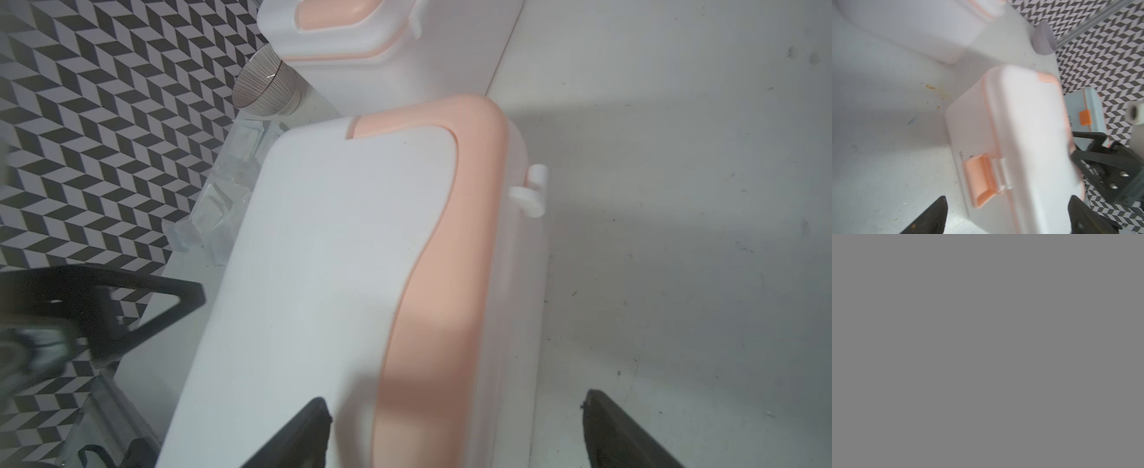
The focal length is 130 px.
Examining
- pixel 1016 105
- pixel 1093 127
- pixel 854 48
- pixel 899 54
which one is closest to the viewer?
pixel 1016 105

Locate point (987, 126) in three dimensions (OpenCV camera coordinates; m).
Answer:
(0.001, 0.010, 0.146)

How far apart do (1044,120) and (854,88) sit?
0.244 metres

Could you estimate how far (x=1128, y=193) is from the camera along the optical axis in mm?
149

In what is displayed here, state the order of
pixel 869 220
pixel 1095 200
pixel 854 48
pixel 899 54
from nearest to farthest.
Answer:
pixel 869 220, pixel 854 48, pixel 899 54, pixel 1095 200

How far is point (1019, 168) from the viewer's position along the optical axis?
126mm

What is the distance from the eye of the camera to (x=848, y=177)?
0.530ft

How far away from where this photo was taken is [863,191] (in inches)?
6.51

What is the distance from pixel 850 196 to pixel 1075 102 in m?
0.566

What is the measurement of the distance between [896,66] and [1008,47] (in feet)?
1.124

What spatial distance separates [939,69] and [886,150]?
0.506 ft

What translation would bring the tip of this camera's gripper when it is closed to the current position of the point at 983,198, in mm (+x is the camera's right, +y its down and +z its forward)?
(-13, 22, 38)

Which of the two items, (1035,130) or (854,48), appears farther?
(854,48)

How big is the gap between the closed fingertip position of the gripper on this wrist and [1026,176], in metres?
0.045

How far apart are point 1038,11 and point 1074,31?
257 mm

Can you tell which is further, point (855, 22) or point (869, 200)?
point (855, 22)

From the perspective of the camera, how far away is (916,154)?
0.207m

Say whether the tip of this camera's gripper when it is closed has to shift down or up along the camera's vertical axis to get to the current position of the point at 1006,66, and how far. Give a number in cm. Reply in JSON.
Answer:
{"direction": "up", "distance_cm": 10.6}

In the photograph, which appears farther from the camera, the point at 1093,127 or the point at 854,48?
the point at 1093,127

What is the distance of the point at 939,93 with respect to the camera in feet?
0.826

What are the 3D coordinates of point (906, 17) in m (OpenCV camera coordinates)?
(-0.100, -0.115, 0.179)

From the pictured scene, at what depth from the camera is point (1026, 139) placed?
13.3cm

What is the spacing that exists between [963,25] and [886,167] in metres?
0.205

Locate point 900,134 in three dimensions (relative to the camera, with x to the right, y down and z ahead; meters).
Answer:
(-0.126, 0.025, 0.201)

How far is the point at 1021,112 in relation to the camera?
137 mm

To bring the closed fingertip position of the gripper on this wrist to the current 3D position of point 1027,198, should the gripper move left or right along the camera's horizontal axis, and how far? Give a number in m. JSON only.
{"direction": "right", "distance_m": 0.031}

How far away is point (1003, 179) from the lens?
0.133 metres
